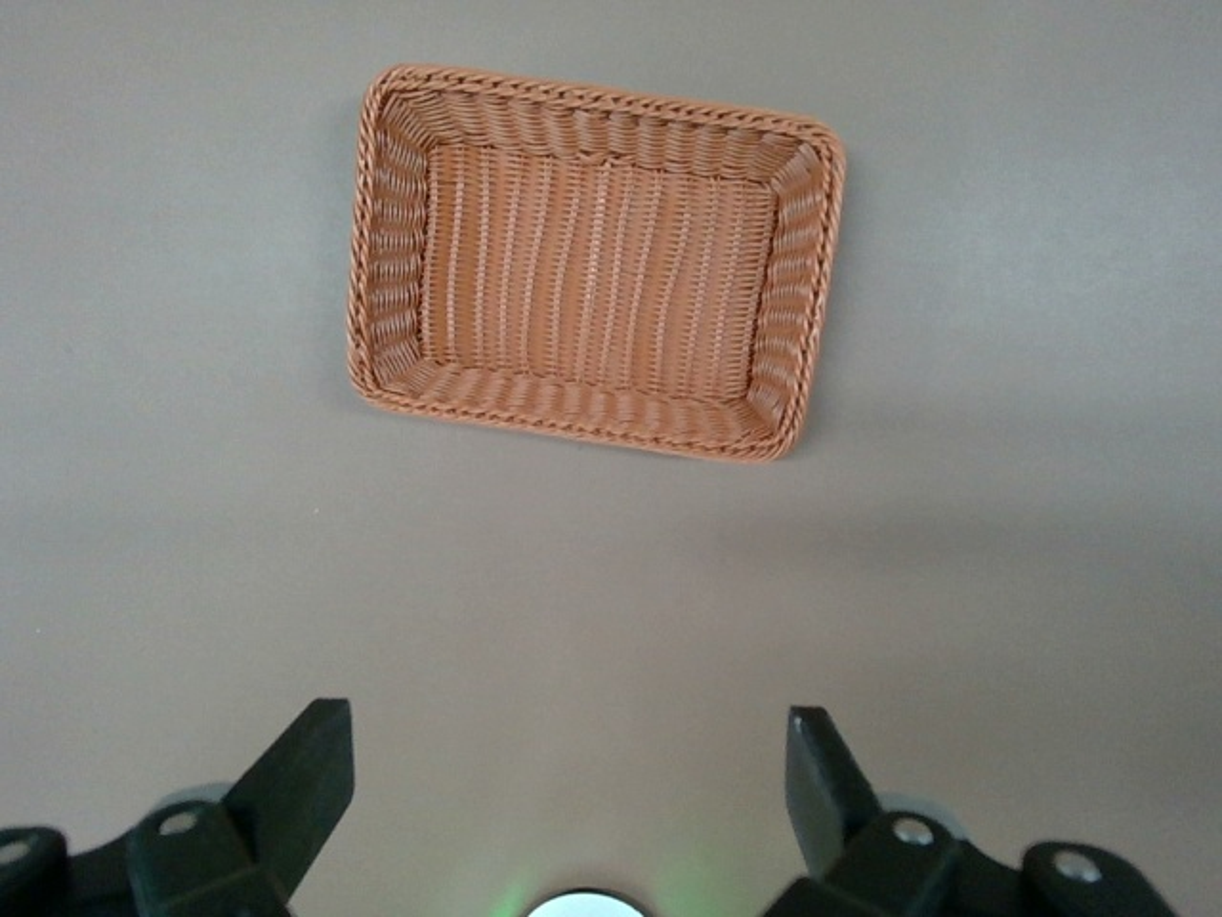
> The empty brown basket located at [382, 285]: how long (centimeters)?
Probably 34.5 centimeters.
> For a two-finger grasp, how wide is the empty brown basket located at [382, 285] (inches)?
Somewhere near 9.6 inches.
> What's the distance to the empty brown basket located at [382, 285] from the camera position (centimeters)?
56.3 centimeters, roughly.
